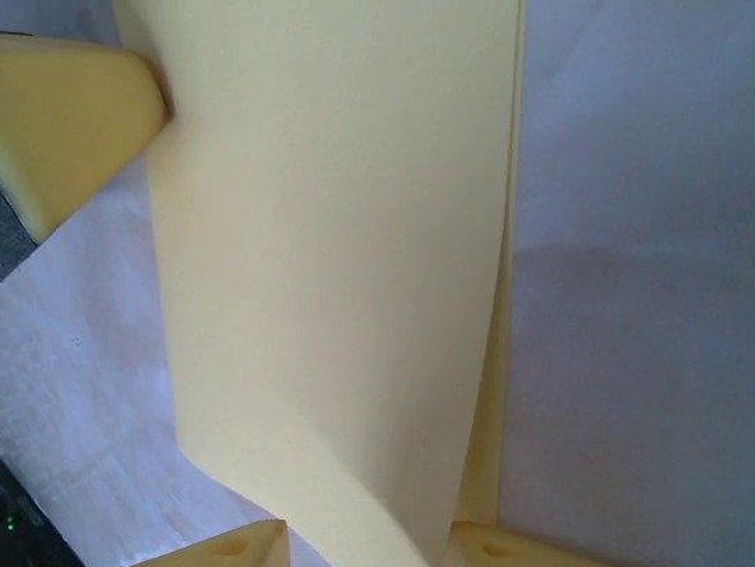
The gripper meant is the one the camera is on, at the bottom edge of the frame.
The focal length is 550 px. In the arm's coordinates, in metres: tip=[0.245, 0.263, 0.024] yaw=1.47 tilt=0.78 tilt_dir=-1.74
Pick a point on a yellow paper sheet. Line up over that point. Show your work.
Yellow paper sheet: pixel (330, 161)
Where the gripper would land: (419, 508)
Error right in the image ~ -0.021 m
Error up in the image ~ 0.061 m
Image right, in the arm's axes = (cos(yaw), sin(yaw)) = (cos(1.47), sin(1.47)) = (0.101, 0.995)
Image up, in the arm's axes = (-sin(yaw), cos(yaw)) = (-0.995, 0.101)
Move = error right * image right + error up * image up = -0.021 * (0.101, 0.995) + 0.061 * (-0.995, 0.101) = (-0.063, -0.015) m
Target = tip + move = (0.245, 0.263) + (-0.063, -0.015) = (0.182, 0.248) m
Distance to move = sqrt((-0.063)**2 + (-0.015)**2) = 0.065 m
Lined up already (within 0.02 m)? 0.065 >= 0.02, so no
